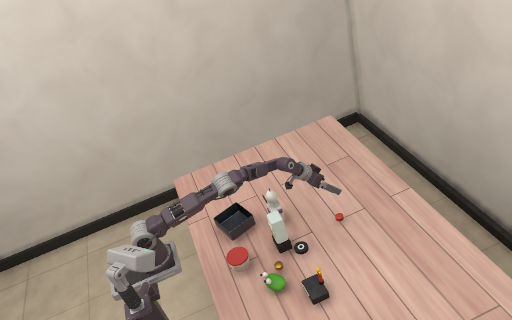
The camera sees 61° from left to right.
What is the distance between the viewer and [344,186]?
2.072 metres

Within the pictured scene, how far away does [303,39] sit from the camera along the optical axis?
125.38 inches

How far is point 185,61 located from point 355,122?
1.552m

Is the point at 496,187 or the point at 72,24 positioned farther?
the point at 72,24

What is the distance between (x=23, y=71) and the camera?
2.665 m

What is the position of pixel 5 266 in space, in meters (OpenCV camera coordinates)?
(-1.886, 0.802, 3.271)

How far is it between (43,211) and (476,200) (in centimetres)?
295.3

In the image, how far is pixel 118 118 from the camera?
302.1cm

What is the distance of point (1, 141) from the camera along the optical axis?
2.835m

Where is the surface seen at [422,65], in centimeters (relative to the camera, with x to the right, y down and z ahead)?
(99.7, -56.6, 260.3)

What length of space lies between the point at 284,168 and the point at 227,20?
1.668 m

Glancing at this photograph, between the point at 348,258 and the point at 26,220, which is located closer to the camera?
the point at 348,258

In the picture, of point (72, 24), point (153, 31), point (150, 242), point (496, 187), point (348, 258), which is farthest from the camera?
point (153, 31)

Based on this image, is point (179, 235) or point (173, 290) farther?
point (179, 235)

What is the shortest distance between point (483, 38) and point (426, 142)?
3.178 ft

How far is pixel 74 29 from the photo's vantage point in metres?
2.640

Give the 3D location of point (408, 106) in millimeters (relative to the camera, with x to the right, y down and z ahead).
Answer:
(1032, -362, 2942)

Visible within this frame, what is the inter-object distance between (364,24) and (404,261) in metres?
1.950

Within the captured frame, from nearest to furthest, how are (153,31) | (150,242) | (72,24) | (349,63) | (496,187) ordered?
(150,242)
(496,187)
(72,24)
(153,31)
(349,63)

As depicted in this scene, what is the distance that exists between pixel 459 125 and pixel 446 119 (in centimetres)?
11.0

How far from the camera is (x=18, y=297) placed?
3033 millimetres

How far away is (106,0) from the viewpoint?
2617mm

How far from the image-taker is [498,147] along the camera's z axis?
225.6 centimetres
